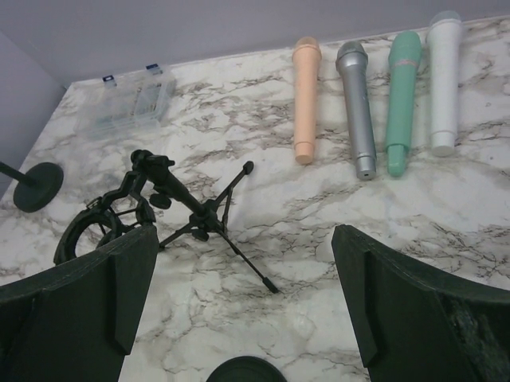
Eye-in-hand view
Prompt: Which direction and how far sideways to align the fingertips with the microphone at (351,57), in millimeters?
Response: Right 153 millimeters.

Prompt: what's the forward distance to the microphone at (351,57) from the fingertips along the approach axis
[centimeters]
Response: 37.9 centimeters.

